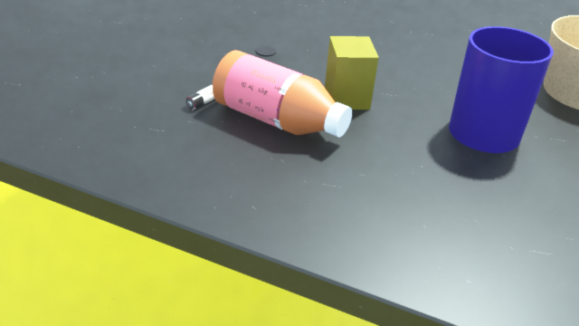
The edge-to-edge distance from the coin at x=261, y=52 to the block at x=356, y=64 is 9.2 cm.
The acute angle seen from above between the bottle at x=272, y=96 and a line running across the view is 33°.
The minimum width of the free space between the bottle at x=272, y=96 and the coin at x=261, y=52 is 8.8 cm.
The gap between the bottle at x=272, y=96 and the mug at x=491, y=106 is 10.9 cm.
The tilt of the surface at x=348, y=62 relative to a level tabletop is 90°.
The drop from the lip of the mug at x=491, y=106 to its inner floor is 9.6 cm.
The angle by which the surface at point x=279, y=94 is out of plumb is 39°.
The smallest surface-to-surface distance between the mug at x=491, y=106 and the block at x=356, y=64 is 8.2 cm.
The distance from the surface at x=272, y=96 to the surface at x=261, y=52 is 17.9 cm.
